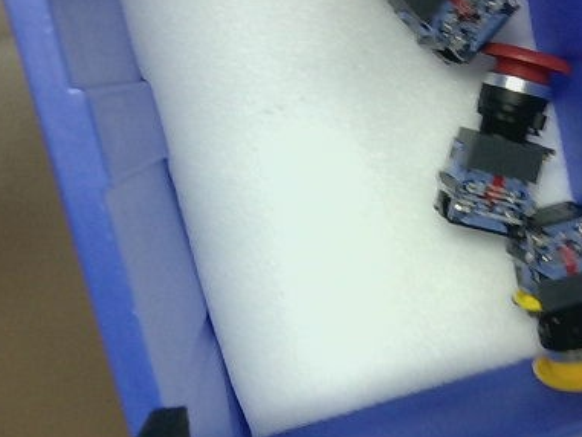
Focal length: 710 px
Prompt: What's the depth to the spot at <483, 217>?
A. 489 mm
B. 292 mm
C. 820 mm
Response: B. 292 mm

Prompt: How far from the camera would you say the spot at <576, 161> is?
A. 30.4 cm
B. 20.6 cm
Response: A. 30.4 cm

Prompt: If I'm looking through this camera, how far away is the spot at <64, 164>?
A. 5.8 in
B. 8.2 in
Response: B. 8.2 in

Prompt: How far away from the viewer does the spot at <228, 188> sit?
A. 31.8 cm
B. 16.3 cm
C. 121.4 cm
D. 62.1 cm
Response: A. 31.8 cm

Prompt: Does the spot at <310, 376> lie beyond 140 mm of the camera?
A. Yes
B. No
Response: A. Yes

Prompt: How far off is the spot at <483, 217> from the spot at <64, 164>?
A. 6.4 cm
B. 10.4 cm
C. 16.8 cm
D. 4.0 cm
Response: C. 16.8 cm

